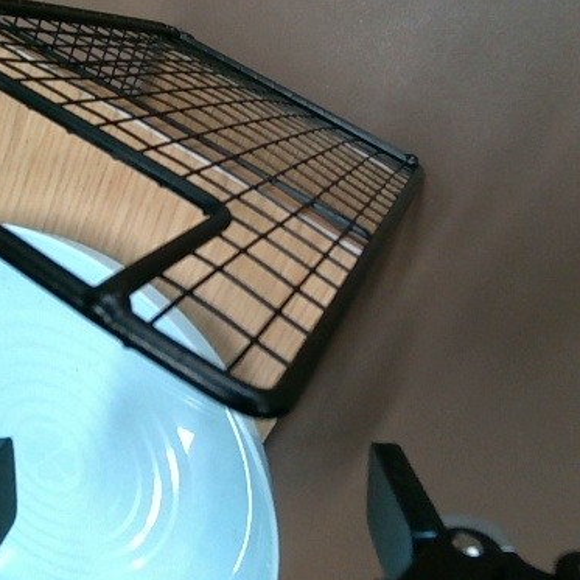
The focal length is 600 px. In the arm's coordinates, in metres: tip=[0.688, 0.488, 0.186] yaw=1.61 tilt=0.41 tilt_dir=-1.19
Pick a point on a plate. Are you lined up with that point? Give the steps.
Plate: at (48, 437)
Spot straight below the gripper: (223, 423)
Error right in the picture ~ -0.070 m
Error up in the picture ~ -0.024 m
Picture right, in the arm's axes = (cos(yaw), sin(yaw)) = (cos(1.61), sin(1.61)) = (-0.039, 0.999)
Picture up, in the arm's axes = (-sin(yaw), cos(yaw)) = (-0.999, -0.039)
Move = error right * picture right + error up * picture up = -0.070 * (-0.039, 0.999) + (-0.024) * (-0.999, -0.039) = (0.027, -0.069) m
New position = tip + move = (0.688, 0.488) + (0.027, -0.069) = (0.715, 0.419) m
Length of the move = sqrt(0.027**2 + (-0.069)**2) = 0.074 m
Lined up (within 0.02 m)? 0.074 >= 0.02, so no
